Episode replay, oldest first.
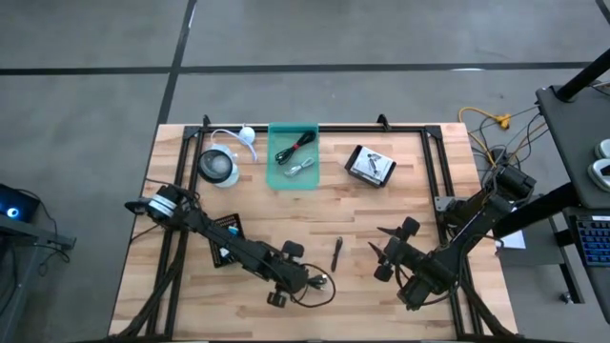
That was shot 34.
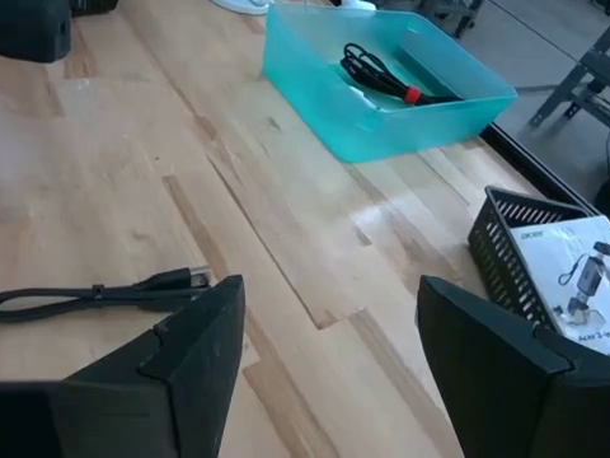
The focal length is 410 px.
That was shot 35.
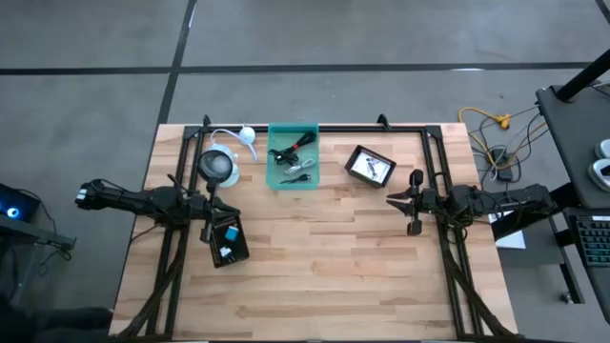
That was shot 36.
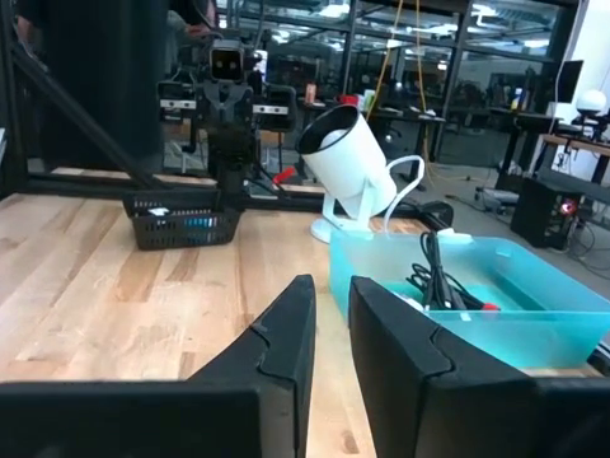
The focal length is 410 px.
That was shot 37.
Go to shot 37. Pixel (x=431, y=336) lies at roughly 2.8 inches from the camera.
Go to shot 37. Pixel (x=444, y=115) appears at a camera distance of 173.0 inches.
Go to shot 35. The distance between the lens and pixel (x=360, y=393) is 9.8 inches.
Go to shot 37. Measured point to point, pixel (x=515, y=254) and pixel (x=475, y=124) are 172.4 inches apart.
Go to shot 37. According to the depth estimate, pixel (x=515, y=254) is 21.4 inches from the camera.
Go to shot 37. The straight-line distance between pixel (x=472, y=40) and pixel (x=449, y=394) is 191.9 inches.
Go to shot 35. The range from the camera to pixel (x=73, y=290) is 8.6 inches.
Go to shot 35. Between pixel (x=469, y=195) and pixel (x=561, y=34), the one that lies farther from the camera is pixel (x=561, y=34).
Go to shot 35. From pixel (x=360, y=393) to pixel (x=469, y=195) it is 10.4 inches.
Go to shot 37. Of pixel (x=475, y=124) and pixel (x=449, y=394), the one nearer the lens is pixel (x=449, y=394).
